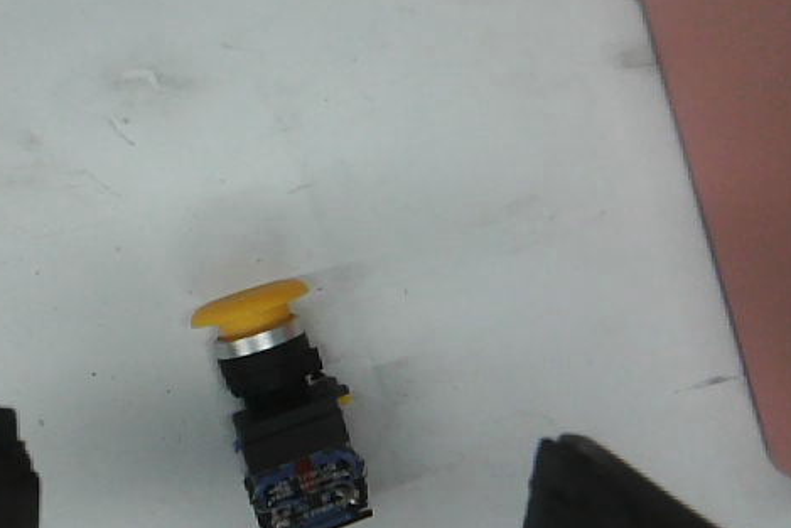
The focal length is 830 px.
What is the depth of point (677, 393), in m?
0.298
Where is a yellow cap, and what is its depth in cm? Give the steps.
Position in the image: (245, 312)
Opposite edges: (206, 326), (303, 294)
Apparent size = sqrt((303 - 206)^2 + (326 - 294)^2) = 102 px
Actual size ≈ 3.1 cm
Distance = focal length * actual size / apparent size = 830 * 3.1 / 102 = 25.2 cm
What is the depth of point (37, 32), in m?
0.274
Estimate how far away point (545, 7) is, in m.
0.298
